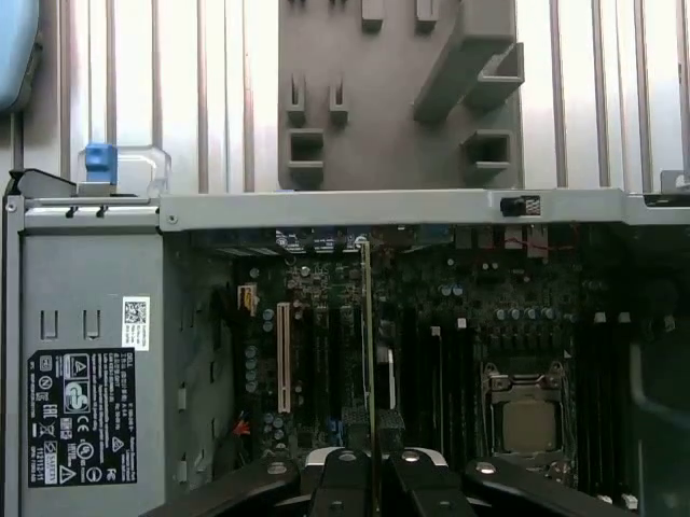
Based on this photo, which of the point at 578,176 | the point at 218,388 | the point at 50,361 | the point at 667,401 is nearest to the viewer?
the point at 50,361

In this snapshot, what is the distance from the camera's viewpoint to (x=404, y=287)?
1.160 ft

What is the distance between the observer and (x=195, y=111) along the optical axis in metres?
0.37

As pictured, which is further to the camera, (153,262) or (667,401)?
(667,401)

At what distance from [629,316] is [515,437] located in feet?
0.44

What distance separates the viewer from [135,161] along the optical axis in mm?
233

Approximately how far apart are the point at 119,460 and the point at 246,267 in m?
0.18

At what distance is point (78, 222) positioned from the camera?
0.20 meters

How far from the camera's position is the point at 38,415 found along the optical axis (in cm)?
19.8

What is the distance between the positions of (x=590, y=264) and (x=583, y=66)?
0.18m

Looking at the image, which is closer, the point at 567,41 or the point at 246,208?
the point at 246,208

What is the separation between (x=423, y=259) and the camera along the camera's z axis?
0.35m

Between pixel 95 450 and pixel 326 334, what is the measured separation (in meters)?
0.18

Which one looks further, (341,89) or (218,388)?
(341,89)

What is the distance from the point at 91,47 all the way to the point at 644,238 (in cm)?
46.5

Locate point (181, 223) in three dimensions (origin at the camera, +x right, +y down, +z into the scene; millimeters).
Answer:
(-76, -19, 200)

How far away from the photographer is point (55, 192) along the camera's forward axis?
0.732ft

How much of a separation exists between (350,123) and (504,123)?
13.5cm

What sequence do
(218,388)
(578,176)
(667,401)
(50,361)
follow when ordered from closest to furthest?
(50,361)
(218,388)
(667,401)
(578,176)

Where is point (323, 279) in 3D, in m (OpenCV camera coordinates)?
(-0.016, 0.012, 0.352)

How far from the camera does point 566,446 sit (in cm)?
34.9

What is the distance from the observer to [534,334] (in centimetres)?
35.4

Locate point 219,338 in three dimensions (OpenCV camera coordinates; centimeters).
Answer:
(-8.9, 5.3, 30.8)
